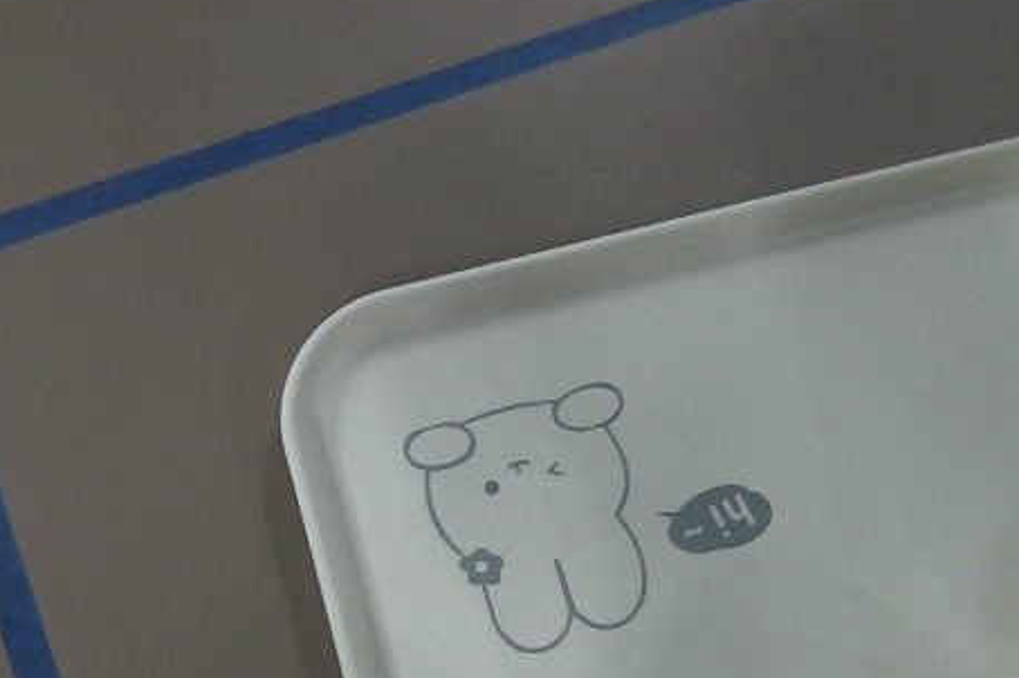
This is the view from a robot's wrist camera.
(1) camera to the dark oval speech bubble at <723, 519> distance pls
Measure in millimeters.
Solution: It's about 275mm away.
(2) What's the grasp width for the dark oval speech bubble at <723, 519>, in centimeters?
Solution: About 1.6cm, judging by the image.
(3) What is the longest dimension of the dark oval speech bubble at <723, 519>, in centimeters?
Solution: About 2.8cm, I think.
